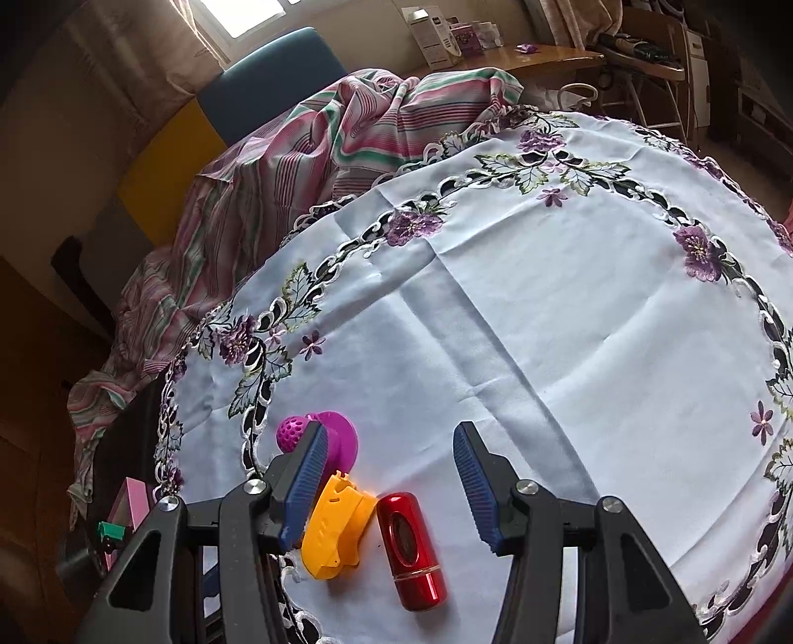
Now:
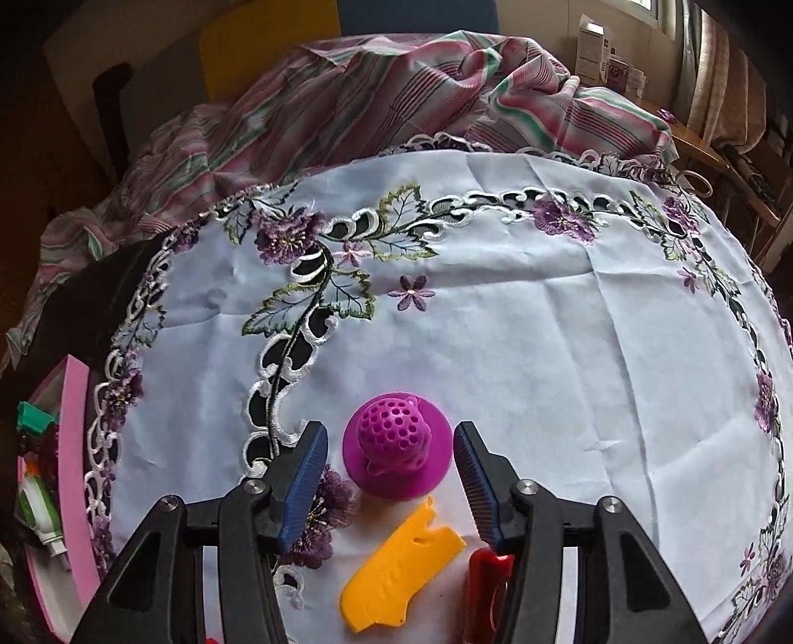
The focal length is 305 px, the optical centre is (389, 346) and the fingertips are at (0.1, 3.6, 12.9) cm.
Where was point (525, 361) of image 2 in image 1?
[394, 356]
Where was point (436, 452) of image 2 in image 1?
[345, 442]
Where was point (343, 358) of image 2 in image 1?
[282, 406]
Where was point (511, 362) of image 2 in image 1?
[384, 362]
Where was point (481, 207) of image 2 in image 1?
[348, 255]
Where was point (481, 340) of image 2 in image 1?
[361, 356]
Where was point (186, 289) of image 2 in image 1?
[189, 403]
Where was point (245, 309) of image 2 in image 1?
[226, 401]
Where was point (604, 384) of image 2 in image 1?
[465, 341]
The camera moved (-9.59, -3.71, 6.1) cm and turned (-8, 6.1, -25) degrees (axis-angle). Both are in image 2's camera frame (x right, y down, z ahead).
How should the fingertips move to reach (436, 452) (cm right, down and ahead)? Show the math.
Same point in image 1: (345, 442)
Lens distortion: small
Corrected for the turn = (345, 442) rotated by (8, -6.1, 25) degrees = (286, 366)
Disparity in x = 286 − 436 = -150 px
Pixels from centre = 286 − 389 = -103 px
Depth = (focal length × move right − pixels from centre × move ahead) / disparity = (305 × (-9.59) − (-103) × 6.1) / (-150) = (-2924.95 − (-628.3)) / (-150) = -2296.65 / (-150) = 15.3 cm
Right of the camera ≈ 2.5 cm
Down from the camera ≈ 5.6 cm
Offset = (right, down, depth) − fingertips = (2.5, 5.6, 15.3) − (0.1, 3.6, 12.9) = (2.4, 2.0, 2.4) cm
If I closed now, would that point be between the fingertips? no
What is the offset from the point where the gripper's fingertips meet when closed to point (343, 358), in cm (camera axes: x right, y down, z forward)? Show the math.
Same point in image 1: (282, 406)
Lens distortion: too large to triangulate
Depth by eye ≈ 17.8 cm
Right of the camera = (x − centre x) × depth / focal length = (343 − 389) × 17.8 / 305 = -2.7 cm
Down from the camera = (y − centre y) × depth / focal length = (358 − 346) × 17.8 / 305 = 0.7 cm
Offset = (right, down, depth) − fingertips = (-2.7, 0.7, 17.8) − (0.1, 3.6, 12.9) = (-2.8, -2.9, 4.9) cm
If I closed now, would that point be between the fingertips? no
